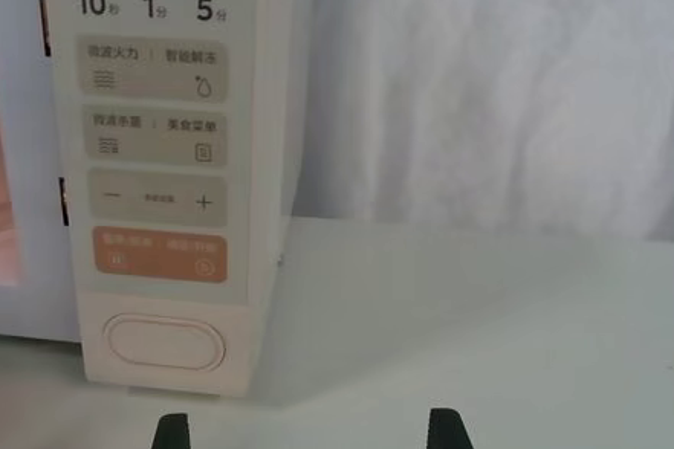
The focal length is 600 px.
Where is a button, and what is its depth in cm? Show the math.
Position in the image: (164, 345)
Edges: (102, 337), (225, 349)
Apparent size = √((225 - 102)² + (349 - 337)²) = 124 px
True size ≈ 5.8 cm
Depth = focal length · true size / apparent size = 600 · 5.8 / 124 = 28.1 cm
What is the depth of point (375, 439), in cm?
29.0
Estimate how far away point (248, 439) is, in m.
0.285
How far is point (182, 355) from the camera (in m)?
0.281
